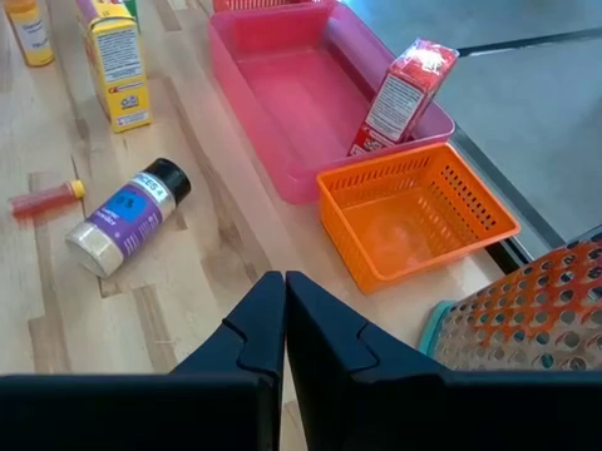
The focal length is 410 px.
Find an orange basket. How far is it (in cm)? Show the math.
Location: (410, 211)
Endpoints: (331, 238), (479, 179)
Apparent span = √((479 - 331)² + (238 - 179)²) = 159 px
True span ≈ 15.2 cm
Depth = focal length × true span / apparent span = 410 × 15.2 / 159 = 39.2 cm
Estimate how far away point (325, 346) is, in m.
0.069
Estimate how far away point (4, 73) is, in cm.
47.7
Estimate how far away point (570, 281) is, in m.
0.216
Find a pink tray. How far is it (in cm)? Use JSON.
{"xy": [301, 60], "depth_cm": 55.2}
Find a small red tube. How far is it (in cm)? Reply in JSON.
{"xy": [28, 204], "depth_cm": 36.4}
